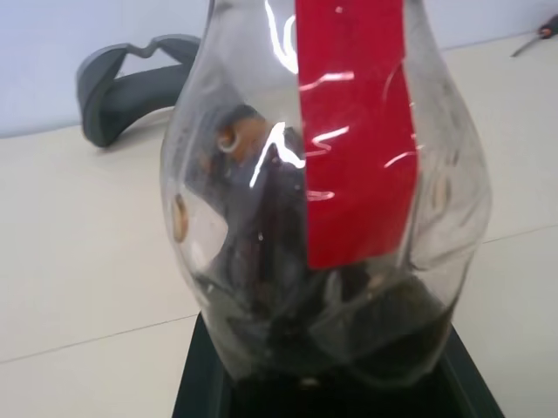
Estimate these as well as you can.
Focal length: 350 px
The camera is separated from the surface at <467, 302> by 15.5cm.
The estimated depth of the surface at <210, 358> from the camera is 6.5cm.
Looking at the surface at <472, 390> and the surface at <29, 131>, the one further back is the surface at <29, 131>.
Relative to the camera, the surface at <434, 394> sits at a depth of 6.2cm.
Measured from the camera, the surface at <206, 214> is 15.5cm away.
